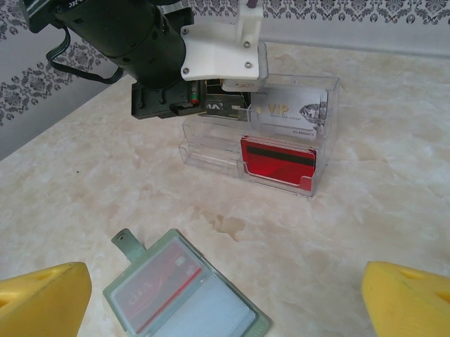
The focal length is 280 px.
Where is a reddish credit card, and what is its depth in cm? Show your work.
Pixel: (272, 161)
Edge pixels: (242, 156), (313, 170)
Span in the image = √((313 - 242)² + (170 - 156)²) = 72 px
Actual span ≈ 9.2 cm
Distance = focal length · actual span / span in the image = 280 · 9.2 / 72 = 35.8 cm
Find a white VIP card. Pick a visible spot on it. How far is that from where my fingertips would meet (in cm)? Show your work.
Where the fingertips would meet: at (227, 275), depth ≈ 9.3 cm
White VIP card: at (290, 111), depth ≈ 32.7 cm
Ahead = object depth - fingertip depth = 32.7 - 9.3 = 23.4 cm
Right of the fingertips ≈ 7.6 cm
Down from the fingertips ≈ -10.6 cm
Straight-line distance = √(ahead² + right² + down²) = √(23.4² + 7.6² + (-10.6)²) = 26.8 cm
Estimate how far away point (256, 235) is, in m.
0.312
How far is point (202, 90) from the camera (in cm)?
26.4
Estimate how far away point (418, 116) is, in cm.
37.1
